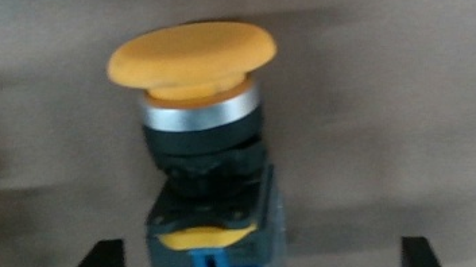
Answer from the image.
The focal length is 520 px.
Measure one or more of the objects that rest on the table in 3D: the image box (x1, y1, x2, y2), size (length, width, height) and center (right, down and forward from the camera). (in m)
1. yellow push button switch: [108, 22, 276, 102], [0.038, 0.015, 0.026], [-0.010, -0.019, 0.132] m

